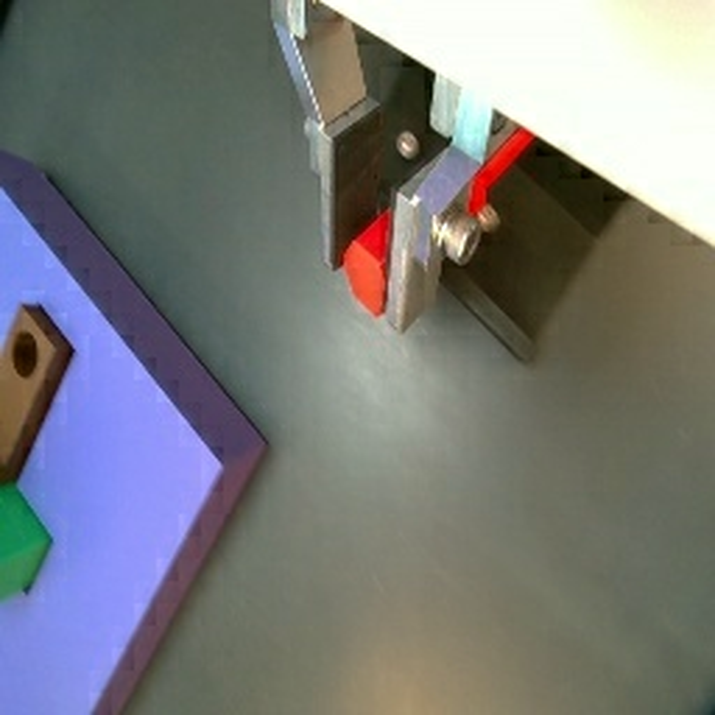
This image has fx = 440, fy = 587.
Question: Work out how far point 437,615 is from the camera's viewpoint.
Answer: About 0.241 metres from the camera.

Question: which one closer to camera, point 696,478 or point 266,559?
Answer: Should be point 696,478.

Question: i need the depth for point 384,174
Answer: That's 0.237 metres.

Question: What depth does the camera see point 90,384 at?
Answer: 0.236 metres from the camera.

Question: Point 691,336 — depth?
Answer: 0.205 metres from the camera.

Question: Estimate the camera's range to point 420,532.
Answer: 0.243 metres.

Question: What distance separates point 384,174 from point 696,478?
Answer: Roughly 0.191 metres.

